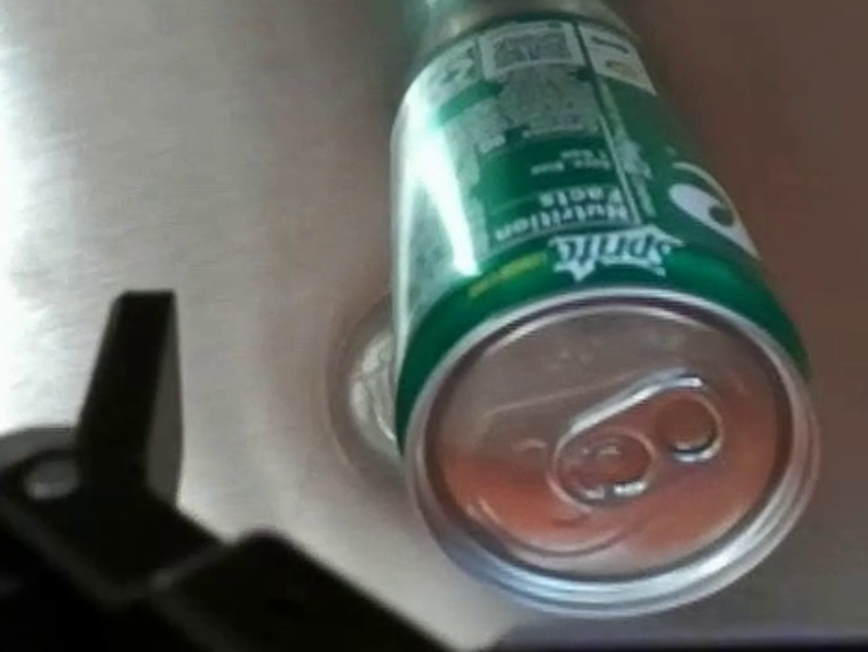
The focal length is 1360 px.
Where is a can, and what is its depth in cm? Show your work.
Location: (609, 426)
Endpoints: (397, 342), (765, 279)
Apparent size = sqrt((765 - 397)^2 + (342 - 279)^2) = 373 px
True size: about 4.7 cm
Depth = focal length * true size / apparent size = 1360 * 4.7 / 373 = 17.1 cm
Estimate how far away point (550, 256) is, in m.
0.169
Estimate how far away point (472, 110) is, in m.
0.210
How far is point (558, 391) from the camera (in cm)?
16.8
